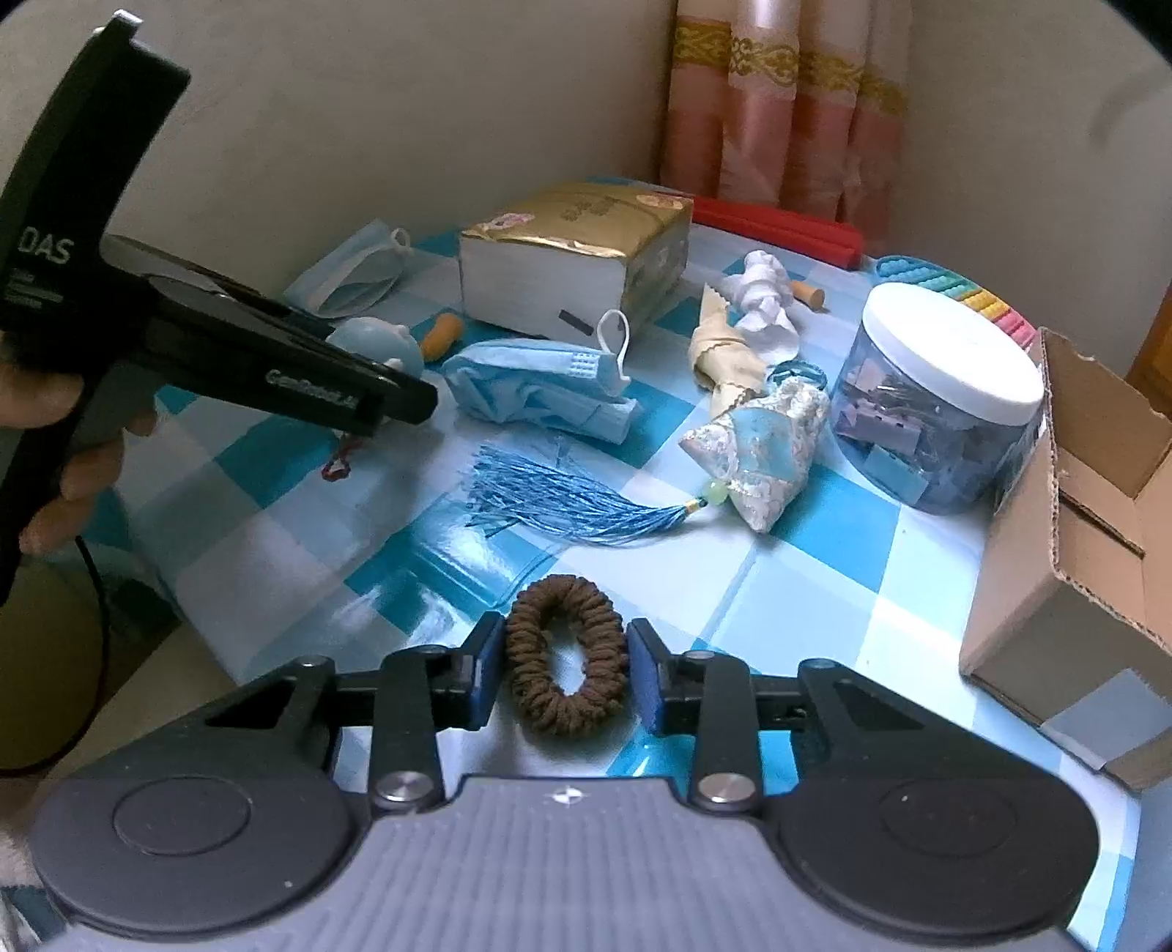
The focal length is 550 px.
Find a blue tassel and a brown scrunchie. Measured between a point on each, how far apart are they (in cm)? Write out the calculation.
Blue tassel: at (510, 487), depth: about 21.1 cm
Brown scrunchie: at (571, 596), depth: about 15.7 cm
Difference in the image plane: about 4.1 cm
Depth difference = 21.1 - 15.7 = 5.4 cm
Straight-line distance = sqrt(difference in the image plane^2 + depth difference^2) = sqrt(4.1^2 + 5.4^2) = 6.8 cm
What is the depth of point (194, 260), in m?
0.244
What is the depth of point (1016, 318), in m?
0.369
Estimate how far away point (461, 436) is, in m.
0.231
